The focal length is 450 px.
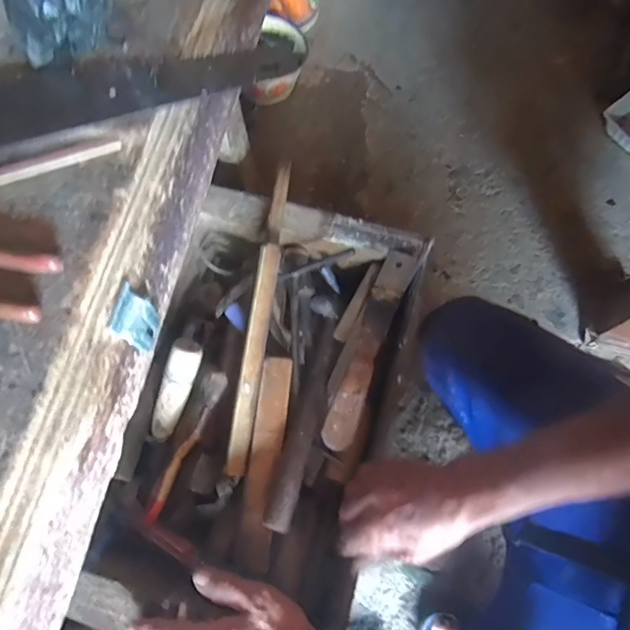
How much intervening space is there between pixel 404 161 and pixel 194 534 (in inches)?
29.03

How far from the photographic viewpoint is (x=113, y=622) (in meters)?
0.449

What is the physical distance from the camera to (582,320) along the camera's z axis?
2.563 feet

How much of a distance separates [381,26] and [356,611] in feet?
3.897

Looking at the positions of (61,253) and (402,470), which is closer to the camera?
(61,253)

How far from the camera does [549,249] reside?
0.810 meters

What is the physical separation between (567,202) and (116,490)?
89.8cm

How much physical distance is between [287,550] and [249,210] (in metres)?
0.416

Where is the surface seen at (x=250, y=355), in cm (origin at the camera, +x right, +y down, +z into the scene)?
(-7.5, 4.8, 52.8)

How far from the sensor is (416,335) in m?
0.538

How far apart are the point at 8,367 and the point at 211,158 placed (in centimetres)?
28.1

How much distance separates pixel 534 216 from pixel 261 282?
565 mm

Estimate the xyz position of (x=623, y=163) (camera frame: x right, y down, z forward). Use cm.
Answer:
(59.6, -29.2, 87.1)

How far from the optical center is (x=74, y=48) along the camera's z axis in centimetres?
38.4

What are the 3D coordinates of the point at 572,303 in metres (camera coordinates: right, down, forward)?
(0.447, -0.020, 0.779)

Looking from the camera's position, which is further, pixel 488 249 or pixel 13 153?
pixel 488 249

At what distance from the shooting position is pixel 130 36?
38.7cm

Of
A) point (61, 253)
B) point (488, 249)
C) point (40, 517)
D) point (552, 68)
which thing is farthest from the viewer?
point (552, 68)

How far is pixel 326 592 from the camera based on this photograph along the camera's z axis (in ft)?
1.583

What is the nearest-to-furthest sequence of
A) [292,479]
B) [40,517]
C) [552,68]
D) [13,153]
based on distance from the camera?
[40,517] → [13,153] → [292,479] → [552,68]

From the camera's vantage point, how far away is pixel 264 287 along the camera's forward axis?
0.542m

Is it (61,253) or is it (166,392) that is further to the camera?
(166,392)

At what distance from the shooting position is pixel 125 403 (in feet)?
1.204
